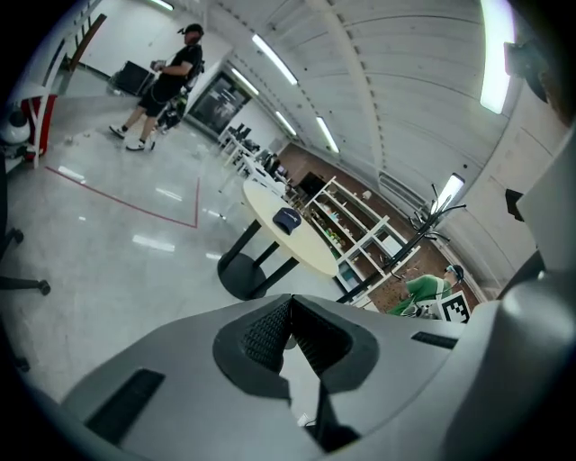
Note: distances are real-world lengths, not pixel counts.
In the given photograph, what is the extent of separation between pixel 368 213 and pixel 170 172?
432.5 cm

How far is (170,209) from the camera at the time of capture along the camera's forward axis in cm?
109.8

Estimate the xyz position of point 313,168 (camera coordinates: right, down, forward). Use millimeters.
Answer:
(969, -2472, 5319)

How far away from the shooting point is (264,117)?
4968 mm

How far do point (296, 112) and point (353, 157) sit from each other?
2.532 metres

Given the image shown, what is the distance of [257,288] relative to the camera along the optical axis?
1.120m

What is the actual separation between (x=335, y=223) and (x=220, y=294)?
12.025 ft

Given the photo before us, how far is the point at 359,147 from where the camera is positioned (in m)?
3.087

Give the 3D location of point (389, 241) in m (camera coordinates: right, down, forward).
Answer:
(2.196, 0.285, 2.645)

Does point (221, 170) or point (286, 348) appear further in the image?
point (221, 170)

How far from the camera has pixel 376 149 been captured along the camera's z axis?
7.756ft

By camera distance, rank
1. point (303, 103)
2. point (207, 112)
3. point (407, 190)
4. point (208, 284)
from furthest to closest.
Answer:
point (207, 112), point (303, 103), point (407, 190), point (208, 284)

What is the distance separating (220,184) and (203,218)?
4.321ft

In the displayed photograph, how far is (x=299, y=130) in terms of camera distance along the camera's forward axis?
16.698 feet

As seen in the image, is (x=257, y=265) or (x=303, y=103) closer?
(x=257, y=265)

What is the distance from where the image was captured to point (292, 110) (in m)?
3.996

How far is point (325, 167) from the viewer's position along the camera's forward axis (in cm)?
503.6
